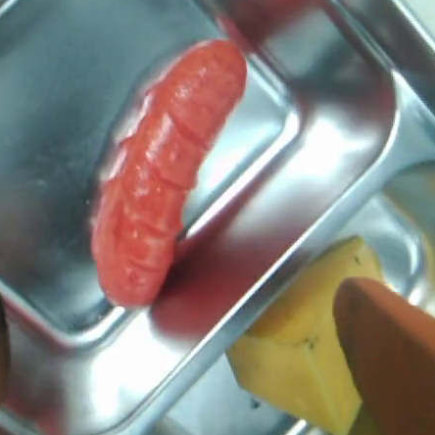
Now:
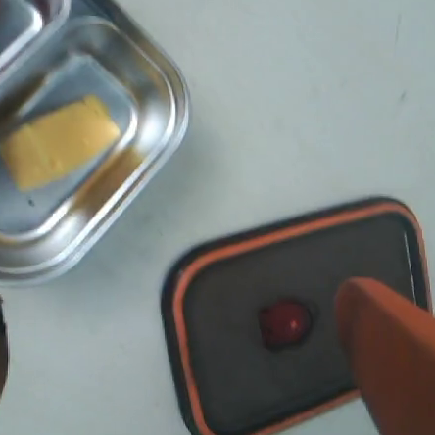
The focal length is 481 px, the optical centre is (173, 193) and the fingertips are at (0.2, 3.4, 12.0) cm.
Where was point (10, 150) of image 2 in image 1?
[243, 348]
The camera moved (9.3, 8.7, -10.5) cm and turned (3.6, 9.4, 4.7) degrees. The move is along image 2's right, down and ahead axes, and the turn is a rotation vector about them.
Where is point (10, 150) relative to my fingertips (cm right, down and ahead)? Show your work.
In image 1: (243, 348)
Lens distortion: small
With the camera's turn undone = (243, 348) rotated by (-3.6, -9.4, -4.7) degrees = (178, 377)
Parallax in y = 377 - 150 = 227 px
Pixels from centre = 377 - 193 = 184 px
Depth = (focal length × move down - pixels from centre × move ahead) / parallax = (481 × 8.7 - 184 × (-10.5)) / 227 = (4184.7 - (-1932)) / 227 = 6116.7 / 227 = 26.9 cm
Right of the camera = (x - centre x) × depth / focal length = (10 - 173) × 26.9 / 481 = -9.1 cm
Down from the camera = (y - centre y) × depth / focal length = (150 - 193) × 26.9 / 481 = -2.4 cm
From the fingertips = (right, down, depth) - fingertips = (-9.1, -2.4, 26.9) - (0.2, 3.4, 12.0) = (-9.3, -5.8, 14.9) cm
Would closing now pinch that exact spot? no
